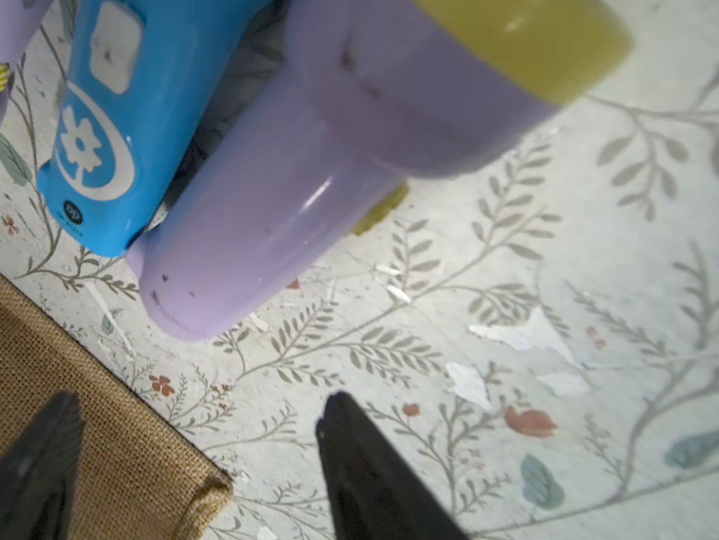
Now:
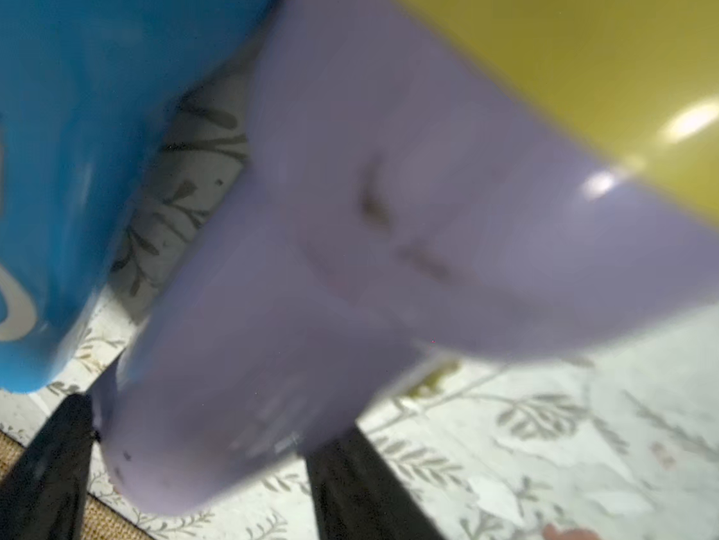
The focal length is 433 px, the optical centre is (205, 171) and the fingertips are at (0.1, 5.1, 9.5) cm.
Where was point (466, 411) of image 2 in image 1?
[445, 300]
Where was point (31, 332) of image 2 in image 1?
[127, 192]
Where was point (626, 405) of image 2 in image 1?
[566, 293]
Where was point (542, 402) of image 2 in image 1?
[503, 291]
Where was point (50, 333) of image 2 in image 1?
[139, 192]
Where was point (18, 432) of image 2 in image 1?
[78, 331]
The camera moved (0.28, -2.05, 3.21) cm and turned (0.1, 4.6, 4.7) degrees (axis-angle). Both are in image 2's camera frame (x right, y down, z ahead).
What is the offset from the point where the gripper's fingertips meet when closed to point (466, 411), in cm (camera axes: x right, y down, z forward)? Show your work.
Match in image 1: (445, 300)
Lens distortion: small
With the camera's turn undone = (445, 300) rotated by (-0.1, -4.6, -4.7) degrees = (411, 278)
Parallax in y = 278 - 411 = -133 px
Pixels from centre = 278 - 171 = 107 px
Depth = (focal length × move down - pixels from centre × move ahead) / parallax = (433 × (-2.05) - 107 × 3.21) / (-133) = (-887.65 - 343.47) / (-133) = -1231.12 / (-133) = 9.3 cm
Right of the camera ≈ 5.6 cm
Down from the camera ≈ 4.8 cm
From the fingertips = (right, down, depth) - fingertips = (5.6, 4.8, 9.3) - (0.1, 5.1, 9.5) = (5.5, -0.3, -0.2) cm
Between the fingers? no
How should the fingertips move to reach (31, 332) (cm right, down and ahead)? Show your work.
Match in image 1: (127, 192)
Lens distortion: small
With the camera's turn undone = (127, 192) rotated by (-0.1, -4.6, -4.7) degrees = (93, 201)
Parallax in y = 201 - 332 = -131 px
Pixels from centre = 201 - 171 = 30 px
Depth = (focal length × move down - pixels from centre × move ahead) / parallax = (433 × (-2.05) - 30 × 3.21) / (-131) = (-887.65 - 96.3) / (-131) = -983.95 / (-131) = 7.5 cm
Right of the camera ≈ -3.0 cm
Down from the camera ≈ 2.6 cm
From the fingertips = (right, down, depth) - fingertips = (-3.0, 2.6, 7.5) - (0.1, 5.1, 9.5) = (-3.1, -2.5, -2.0) cm
Between the fingers? no
